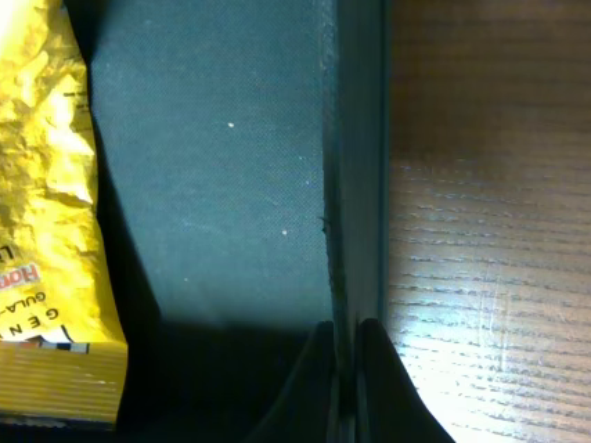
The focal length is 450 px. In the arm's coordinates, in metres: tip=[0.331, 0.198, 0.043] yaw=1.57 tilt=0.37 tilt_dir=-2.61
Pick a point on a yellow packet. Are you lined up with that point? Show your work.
Yellow packet: pixel (4, 269)
Going straight down, the gripper lands at: (364, 299)
Gap right in the picture: about -0.116 m
Gap up in the picture: about 0.005 m
Picture right, in the arm's axes = (cos(yaw), sin(yaw)) = (cos(1.57), sin(1.57)) = (0.001, 1.000)
Picture up, in the arm's axes = (-sin(yaw), cos(yaw)) = (-1.000, 0.001)
Move = gap right * picture right + gap up * picture up = -0.116 * (0.001, 1.000) + 0.005 * (-1.000, 0.001) = (-0.005, -0.116) m
New position = tip + move = (0.331, 0.198) + (-0.005, -0.116) = (0.326, 0.082) m
Length of the move = sqrt((-0.005)^2 + (-0.116)^2) = 0.116 m
Lined up (within 0.02 m)? 0.116 >= 0.02, so no
